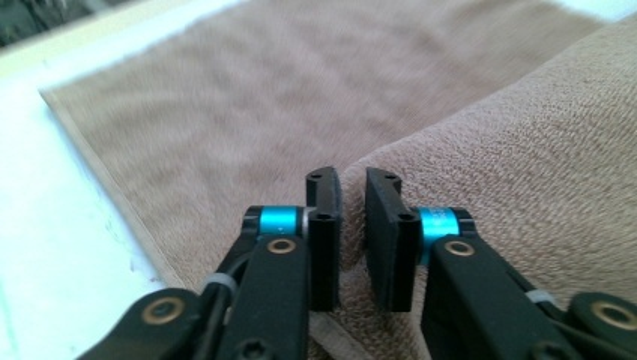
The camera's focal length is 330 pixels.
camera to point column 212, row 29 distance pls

26.9 centimeters.

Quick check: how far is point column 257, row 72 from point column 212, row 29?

7.2 centimeters.

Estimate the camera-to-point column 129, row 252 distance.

16.4 centimeters.

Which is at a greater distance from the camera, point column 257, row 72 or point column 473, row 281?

Point column 257, row 72.

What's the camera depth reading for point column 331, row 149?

19.6 centimeters.

